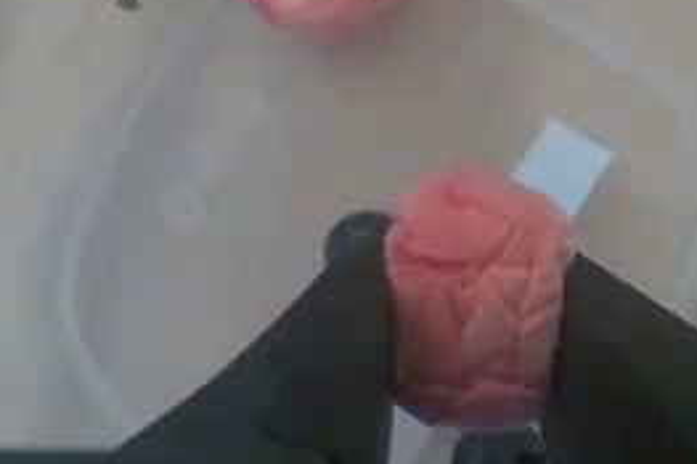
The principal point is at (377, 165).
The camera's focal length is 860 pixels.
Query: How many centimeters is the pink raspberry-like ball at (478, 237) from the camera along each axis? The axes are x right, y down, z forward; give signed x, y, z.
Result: (1.1, 0.8, 9.3)
